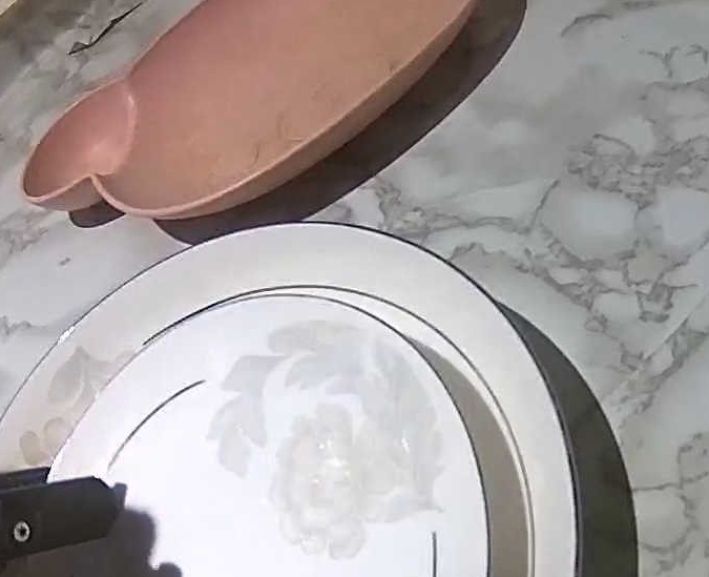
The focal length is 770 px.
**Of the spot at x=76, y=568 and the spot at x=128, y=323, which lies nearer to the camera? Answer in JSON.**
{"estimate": "spot at x=76, y=568"}

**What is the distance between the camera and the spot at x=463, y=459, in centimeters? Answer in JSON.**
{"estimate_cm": 16.1}

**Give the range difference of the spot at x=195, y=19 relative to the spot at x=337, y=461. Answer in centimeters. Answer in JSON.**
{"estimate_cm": 19.5}

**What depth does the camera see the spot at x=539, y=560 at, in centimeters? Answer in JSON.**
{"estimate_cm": 14.2}

